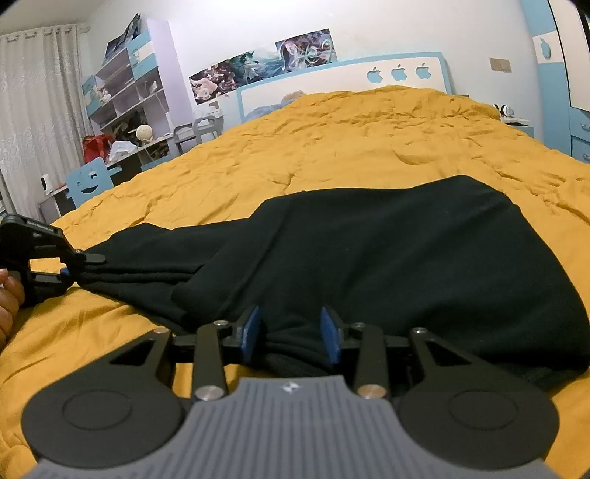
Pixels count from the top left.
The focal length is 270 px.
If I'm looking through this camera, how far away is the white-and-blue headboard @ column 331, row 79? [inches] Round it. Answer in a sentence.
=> The camera is separated from the white-and-blue headboard @ column 331, row 79 by 67 in.
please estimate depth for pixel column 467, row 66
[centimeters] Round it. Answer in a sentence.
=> Pixel column 467, row 66 is at a depth of 134 cm.
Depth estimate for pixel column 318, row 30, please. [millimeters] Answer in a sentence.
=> The distance between the lens and pixel column 318, row 30 is 1559 mm.
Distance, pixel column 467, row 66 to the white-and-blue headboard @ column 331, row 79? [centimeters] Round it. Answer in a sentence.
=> The distance of pixel column 467, row 66 from the white-and-blue headboard @ column 331, row 79 is about 102 cm.
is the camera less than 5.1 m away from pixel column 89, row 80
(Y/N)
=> Y
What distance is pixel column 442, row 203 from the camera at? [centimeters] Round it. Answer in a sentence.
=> Seen from the camera, pixel column 442, row 203 lies at a depth of 18 cm.
